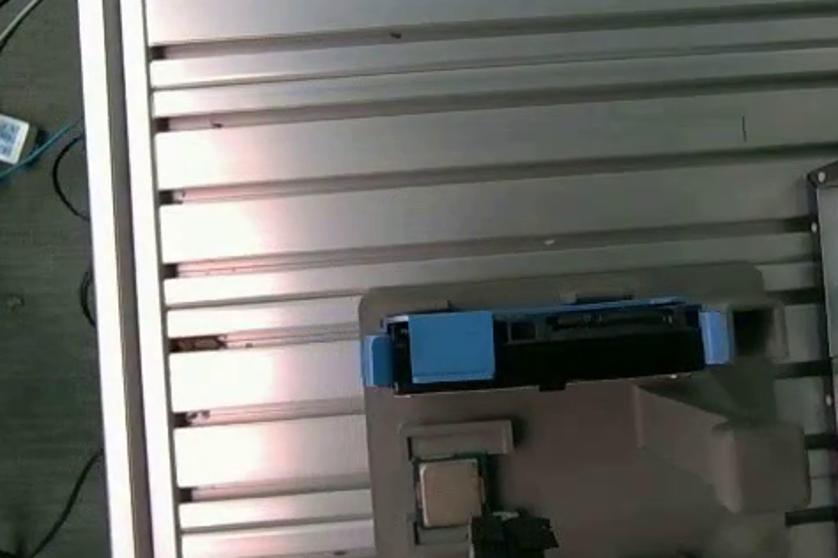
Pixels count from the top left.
Taking x to grow rightward, would the offset dx = x_object - x_centre for the disk be negative or positive?
Answer: positive
Reading the picture upward from its lower edge, which comes last, the disk or the chip at (449, 493)?
Answer: the disk
